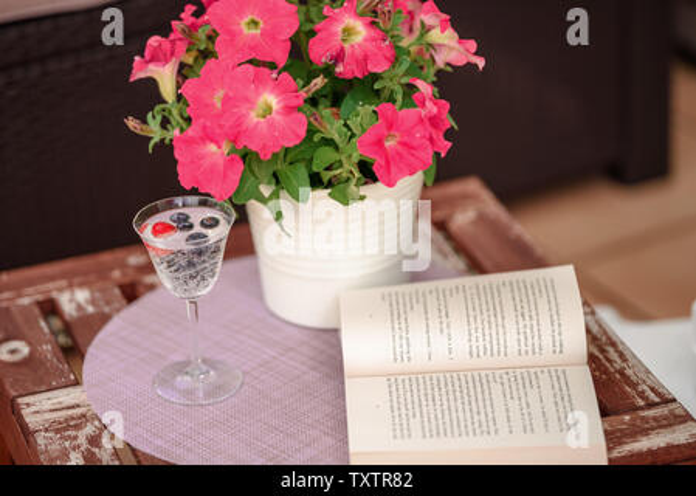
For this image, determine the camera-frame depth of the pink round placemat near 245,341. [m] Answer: 1.354 metres.
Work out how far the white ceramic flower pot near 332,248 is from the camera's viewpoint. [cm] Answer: 130.3 centimetres.
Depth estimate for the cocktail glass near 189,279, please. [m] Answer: 1.226 metres.
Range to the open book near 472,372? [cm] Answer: 125.0 centimetres.
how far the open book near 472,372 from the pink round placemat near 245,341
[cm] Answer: 22.1 centimetres.
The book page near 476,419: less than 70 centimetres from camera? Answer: No.
